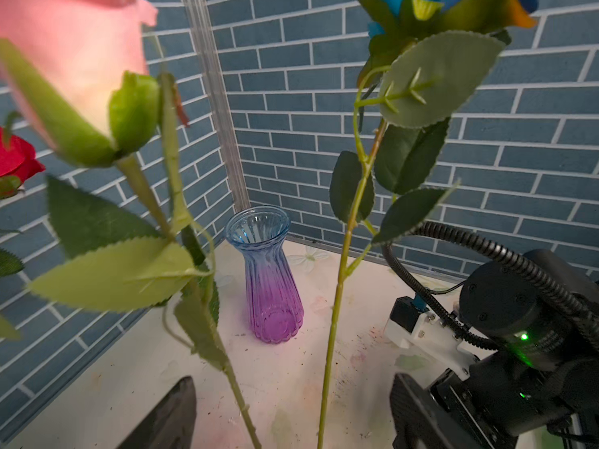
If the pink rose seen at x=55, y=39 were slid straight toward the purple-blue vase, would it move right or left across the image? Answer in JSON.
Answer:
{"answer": "right"}
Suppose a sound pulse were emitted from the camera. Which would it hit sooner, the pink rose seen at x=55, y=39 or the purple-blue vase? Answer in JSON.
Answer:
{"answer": "the pink rose"}
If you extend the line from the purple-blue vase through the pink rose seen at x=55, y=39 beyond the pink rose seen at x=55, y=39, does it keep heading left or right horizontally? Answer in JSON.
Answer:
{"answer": "left"}
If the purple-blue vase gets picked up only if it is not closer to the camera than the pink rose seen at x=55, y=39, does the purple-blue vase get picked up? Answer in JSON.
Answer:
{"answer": "yes"}
